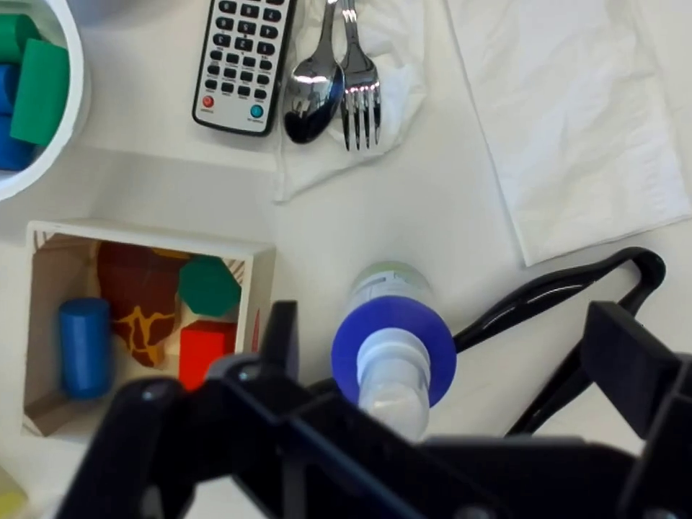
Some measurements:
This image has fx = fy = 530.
straight-line distance the napkin at (581, 129) to the spot at (368, 71)	0.14 m
the spot at (368, 71) vs the bottle at (393, 311) depth delta	0.11 m
nearer the camera, the spot at (489, 250) or the white bowl at (77, 94)	The white bowl at (77, 94)
depth to the spot at (589, 391)	0.35 m
the spot at (45, 194) → the white bowl at (77, 94) length	0.10 m
the spot at (142, 225) ↔ the bottle at (393, 311) distance	0.22 m
3D dist the spot at (489, 250) to the spot at (305, 65)	0.16 m
